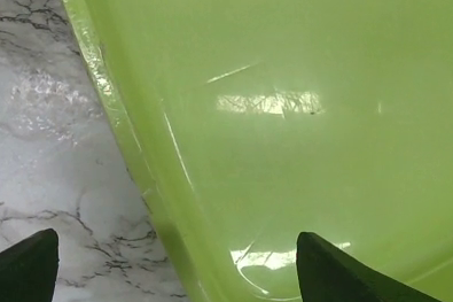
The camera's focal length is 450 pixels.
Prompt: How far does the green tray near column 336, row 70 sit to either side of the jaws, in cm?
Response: 9.3 centimeters to the right to line up with the green tray.

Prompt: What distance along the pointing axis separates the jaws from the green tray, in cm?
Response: Something like 14.9 centimeters.

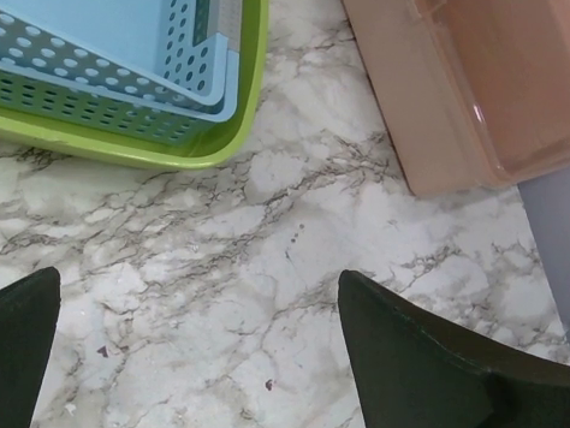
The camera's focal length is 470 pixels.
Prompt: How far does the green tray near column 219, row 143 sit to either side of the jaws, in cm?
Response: 0.7 centimeters to the right to line up with the green tray.

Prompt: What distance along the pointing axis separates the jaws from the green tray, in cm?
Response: Something like 21.2 centimeters.

